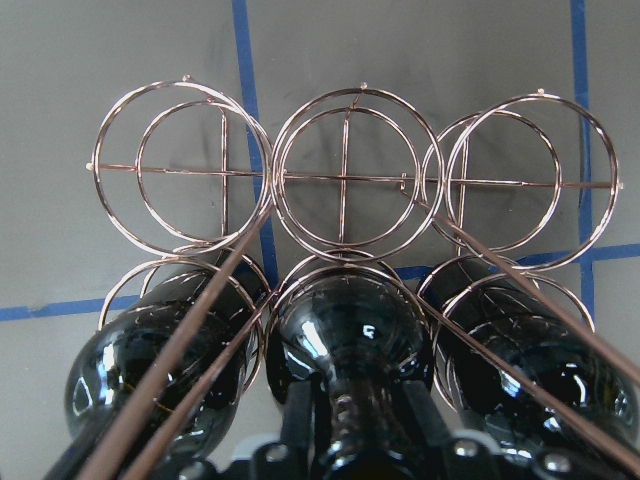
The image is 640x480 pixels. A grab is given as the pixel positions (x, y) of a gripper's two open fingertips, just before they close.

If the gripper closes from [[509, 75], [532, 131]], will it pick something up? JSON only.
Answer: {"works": true}

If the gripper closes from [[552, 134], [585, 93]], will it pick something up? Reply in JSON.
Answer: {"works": true}

